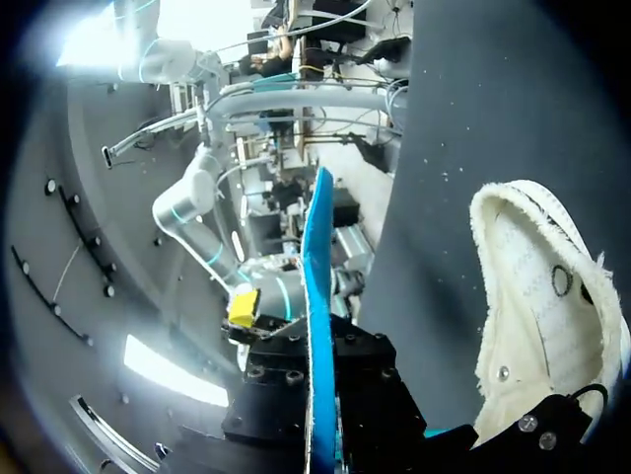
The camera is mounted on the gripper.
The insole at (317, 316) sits 0.08m from the camera.
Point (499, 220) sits 0.13m from the camera.
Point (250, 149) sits 4.55m from the camera.
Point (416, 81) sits 0.19m from the camera.
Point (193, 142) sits 3.83m from the camera.
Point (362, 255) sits 1.99m from the camera.
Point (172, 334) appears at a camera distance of 2.43m.
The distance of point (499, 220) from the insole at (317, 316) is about 0.16m.
